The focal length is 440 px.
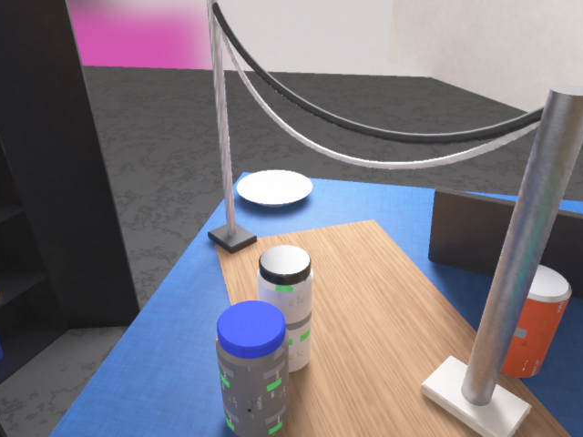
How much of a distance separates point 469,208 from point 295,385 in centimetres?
30.7

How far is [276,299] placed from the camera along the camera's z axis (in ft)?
1.502

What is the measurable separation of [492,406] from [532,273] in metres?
0.174

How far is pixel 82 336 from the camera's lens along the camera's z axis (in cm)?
144.3

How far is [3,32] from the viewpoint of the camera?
993 mm

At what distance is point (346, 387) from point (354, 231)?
1.104 ft

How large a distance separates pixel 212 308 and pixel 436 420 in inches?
12.49

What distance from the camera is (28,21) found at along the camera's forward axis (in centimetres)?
98.7

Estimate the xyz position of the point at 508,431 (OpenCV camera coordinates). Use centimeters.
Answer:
(21.5, 21.2, 44.2)

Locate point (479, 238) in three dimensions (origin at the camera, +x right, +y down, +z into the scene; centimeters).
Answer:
(25.7, 2.8, 61.1)

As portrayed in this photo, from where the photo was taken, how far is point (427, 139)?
407 millimetres

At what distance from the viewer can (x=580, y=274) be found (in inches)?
23.25

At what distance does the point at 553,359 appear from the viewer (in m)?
0.545

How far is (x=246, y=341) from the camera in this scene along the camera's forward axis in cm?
38.3

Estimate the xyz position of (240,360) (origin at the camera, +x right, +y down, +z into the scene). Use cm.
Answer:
(-4.6, 12.6, 38.7)

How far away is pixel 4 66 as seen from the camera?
1.031 metres
